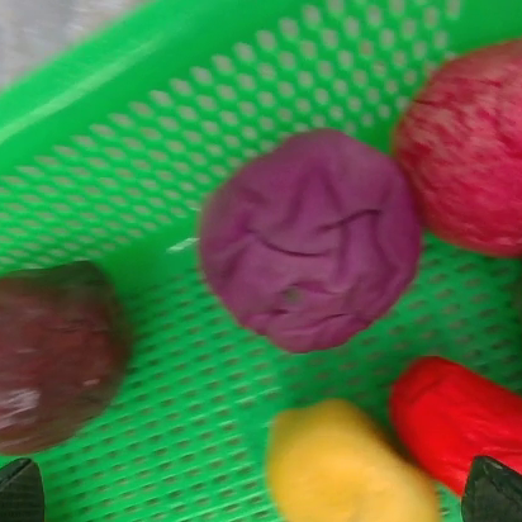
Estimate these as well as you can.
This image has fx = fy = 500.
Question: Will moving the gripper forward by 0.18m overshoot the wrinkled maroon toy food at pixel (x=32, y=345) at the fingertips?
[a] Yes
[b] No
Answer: [a] Yes

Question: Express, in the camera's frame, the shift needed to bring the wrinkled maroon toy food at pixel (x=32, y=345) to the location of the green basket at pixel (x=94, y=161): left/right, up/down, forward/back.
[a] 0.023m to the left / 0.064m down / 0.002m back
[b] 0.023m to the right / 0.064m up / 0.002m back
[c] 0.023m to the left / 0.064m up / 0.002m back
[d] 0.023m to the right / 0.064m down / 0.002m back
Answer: [b] 0.023m to the right / 0.064m up / 0.002m back

